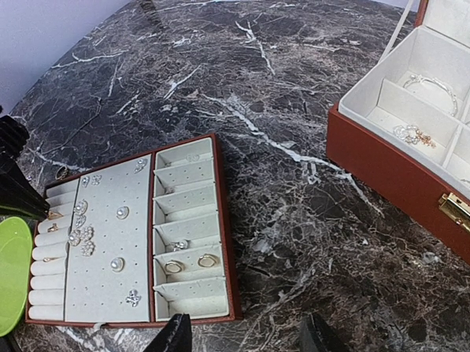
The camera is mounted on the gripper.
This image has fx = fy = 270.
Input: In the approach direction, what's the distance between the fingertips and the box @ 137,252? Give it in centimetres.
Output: The approach depth from the fingertips to the box @ 137,252 is about 9.0 cm.
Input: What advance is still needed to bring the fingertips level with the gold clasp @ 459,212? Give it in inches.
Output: Along the gripper's pointing direction, the gold clasp @ 459,212 lies ahead of the fingertips by 1.9 in.
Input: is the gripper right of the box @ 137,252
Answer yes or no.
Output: Yes
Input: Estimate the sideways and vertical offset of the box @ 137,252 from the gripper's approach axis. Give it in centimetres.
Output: To line the gripper up with the box @ 137,252 in its own frame, it should move 8.3 cm to the left and 3.9 cm down.
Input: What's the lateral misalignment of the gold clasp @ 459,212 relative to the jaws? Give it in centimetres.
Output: Compared with the fingertips, the gold clasp @ 459,212 sits off to the side by 13.1 cm to the right.
